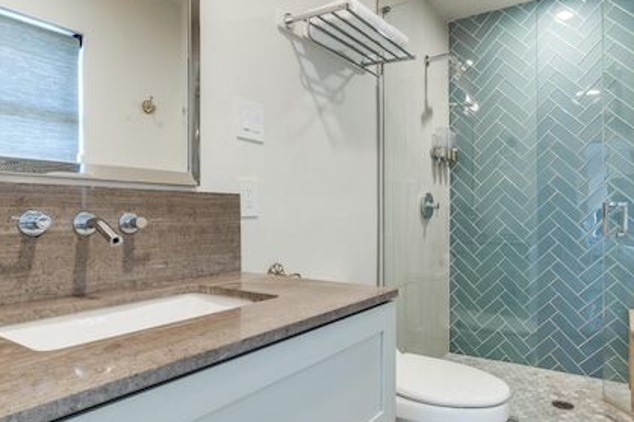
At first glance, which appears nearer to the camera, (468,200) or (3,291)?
(3,291)

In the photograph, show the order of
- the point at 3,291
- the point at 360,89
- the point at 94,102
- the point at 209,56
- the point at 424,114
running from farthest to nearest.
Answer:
the point at 424,114, the point at 360,89, the point at 209,56, the point at 94,102, the point at 3,291

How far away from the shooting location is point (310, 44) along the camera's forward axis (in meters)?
1.74

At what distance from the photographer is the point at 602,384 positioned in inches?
88.3

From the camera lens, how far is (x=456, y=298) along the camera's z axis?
104 inches

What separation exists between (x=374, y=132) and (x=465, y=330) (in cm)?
137

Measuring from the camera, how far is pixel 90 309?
93cm

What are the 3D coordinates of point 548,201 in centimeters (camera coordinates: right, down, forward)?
(143, -6, 254)

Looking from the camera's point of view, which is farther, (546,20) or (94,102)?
(546,20)

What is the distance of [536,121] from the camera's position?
8.38ft

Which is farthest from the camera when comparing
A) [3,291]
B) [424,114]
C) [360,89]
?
[424,114]

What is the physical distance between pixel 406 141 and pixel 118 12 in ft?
5.18

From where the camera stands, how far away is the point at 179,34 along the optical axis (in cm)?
125

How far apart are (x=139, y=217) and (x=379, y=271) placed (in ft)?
4.36

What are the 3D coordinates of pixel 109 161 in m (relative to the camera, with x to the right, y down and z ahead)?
(-0.48, -0.12, 1.09)

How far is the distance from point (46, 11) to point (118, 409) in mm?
896

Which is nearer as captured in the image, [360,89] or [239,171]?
[239,171]

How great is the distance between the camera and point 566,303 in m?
2.48

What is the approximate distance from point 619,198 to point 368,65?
61.0 inches

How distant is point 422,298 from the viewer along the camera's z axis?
245 centimetres

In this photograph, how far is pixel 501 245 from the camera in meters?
2.46

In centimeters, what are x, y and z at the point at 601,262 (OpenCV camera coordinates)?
(166, 30, 235)

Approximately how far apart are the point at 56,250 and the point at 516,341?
2.33 metres
